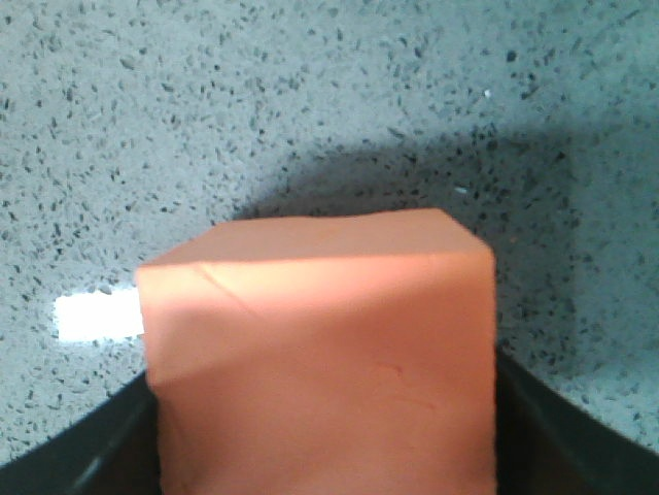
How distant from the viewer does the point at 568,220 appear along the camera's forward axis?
0.470 feet

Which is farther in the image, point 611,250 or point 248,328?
point 611,250

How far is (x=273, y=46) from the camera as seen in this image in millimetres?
142

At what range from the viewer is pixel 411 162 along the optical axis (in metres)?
0.144

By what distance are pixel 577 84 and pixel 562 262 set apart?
0.161ft

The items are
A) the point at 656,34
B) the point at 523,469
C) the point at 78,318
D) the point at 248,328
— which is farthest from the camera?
the point at 78,318

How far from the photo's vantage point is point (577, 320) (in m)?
0.147

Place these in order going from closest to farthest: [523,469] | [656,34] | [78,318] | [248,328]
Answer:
[523,469] < [248,328] < [656,34] < [78,318]

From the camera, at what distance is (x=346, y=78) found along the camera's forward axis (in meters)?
0.142

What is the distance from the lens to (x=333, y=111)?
144mm

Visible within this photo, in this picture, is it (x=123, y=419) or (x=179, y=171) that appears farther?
(x=179, y=171)

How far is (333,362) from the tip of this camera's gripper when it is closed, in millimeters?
29

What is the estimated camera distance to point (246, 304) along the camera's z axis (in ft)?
0.292

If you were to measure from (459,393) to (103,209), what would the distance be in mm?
116

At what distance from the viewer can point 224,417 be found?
3.54 inches

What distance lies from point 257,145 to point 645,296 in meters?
0.118

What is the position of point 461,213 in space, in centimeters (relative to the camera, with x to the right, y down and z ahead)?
(3.9, -0.6, 14.5)

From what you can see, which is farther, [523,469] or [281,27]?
[281,27]

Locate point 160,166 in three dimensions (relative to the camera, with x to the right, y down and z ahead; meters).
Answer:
(-0.049, -0.020, 0.149)

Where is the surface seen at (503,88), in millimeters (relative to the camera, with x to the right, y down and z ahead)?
(48, -40, 139)

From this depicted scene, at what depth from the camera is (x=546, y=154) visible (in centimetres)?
14.1

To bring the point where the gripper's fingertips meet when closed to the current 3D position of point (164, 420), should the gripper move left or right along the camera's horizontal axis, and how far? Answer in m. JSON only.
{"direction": "left", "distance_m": 0.028}

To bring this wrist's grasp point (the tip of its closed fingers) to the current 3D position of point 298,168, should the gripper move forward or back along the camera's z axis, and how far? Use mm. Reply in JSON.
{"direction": "forward", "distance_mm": 30}

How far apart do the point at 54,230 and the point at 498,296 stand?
0.134 m

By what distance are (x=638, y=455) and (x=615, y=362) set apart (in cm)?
9.2

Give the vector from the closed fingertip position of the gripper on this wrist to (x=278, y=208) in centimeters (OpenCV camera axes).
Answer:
(-1.7, -4.0, 3.2)

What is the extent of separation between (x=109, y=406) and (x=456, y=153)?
4.19 inches
